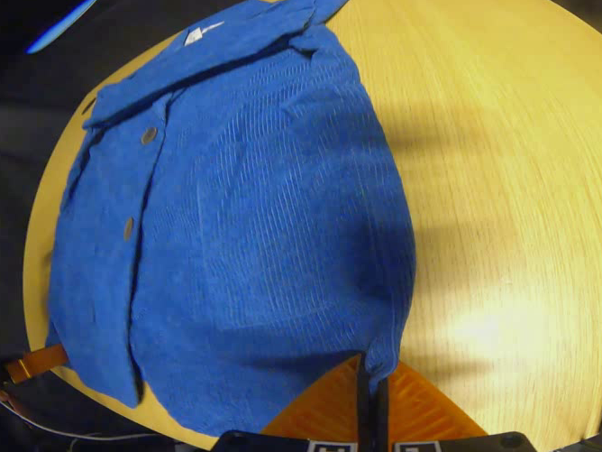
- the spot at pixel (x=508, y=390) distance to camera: 101 mm
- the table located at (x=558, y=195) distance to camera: 121 mm
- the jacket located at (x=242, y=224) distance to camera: 182 mm
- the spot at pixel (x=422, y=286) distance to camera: 139 mm
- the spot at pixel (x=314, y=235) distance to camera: 162 mm
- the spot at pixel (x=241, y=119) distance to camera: 218 mm
